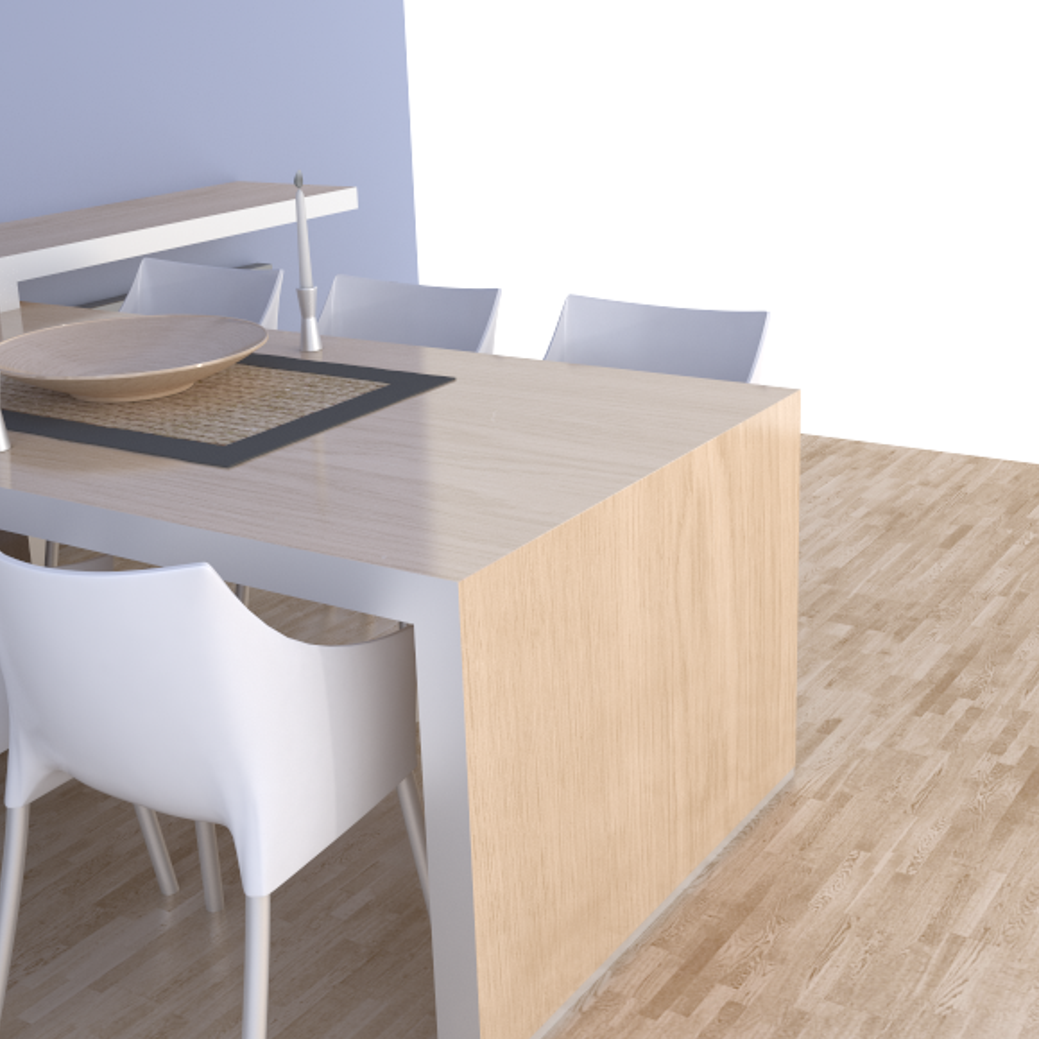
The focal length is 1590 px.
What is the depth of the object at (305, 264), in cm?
304.5
